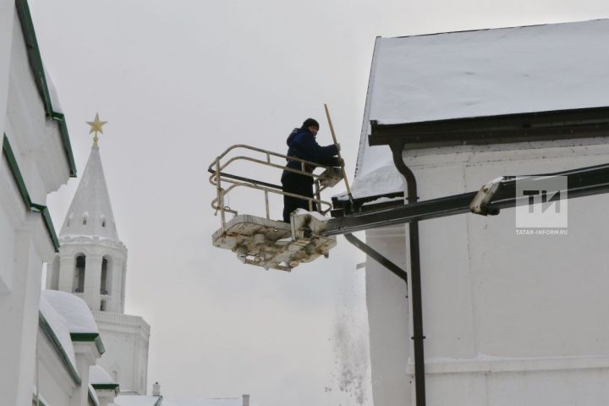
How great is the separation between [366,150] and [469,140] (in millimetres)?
2357

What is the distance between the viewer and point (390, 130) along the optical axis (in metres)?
11.2

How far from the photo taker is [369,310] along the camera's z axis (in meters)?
12.7

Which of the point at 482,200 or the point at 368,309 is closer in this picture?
the point at 482,200

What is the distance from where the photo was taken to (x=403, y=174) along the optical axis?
36.9ft

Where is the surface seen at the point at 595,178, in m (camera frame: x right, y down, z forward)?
(1.84, -0.16, 6.86)

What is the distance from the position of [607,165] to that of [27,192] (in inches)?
187

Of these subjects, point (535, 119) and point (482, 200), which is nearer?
point (482, 200)

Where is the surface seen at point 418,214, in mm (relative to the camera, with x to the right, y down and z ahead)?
(874, 88, 8328)

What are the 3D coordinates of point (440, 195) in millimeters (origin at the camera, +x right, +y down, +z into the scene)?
(1391, -74, 11102)

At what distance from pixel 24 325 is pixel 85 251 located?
190 feet

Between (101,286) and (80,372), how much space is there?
54.3 meters

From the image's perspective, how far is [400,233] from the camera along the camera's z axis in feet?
42.0

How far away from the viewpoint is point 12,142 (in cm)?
899

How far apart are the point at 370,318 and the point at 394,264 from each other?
28.1 inches

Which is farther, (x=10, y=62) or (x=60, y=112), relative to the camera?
(x=60, y=112)

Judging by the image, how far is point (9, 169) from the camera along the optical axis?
8.40m

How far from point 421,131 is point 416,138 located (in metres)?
0.09

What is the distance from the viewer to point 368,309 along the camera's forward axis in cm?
1269

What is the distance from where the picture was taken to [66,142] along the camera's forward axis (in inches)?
389

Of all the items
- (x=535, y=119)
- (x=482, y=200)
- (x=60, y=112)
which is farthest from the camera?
(x=535, y=119)

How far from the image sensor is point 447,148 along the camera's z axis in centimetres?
1126

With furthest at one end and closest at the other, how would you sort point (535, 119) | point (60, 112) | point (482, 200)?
point (535, 119), point (60, 112), point (482, 200)
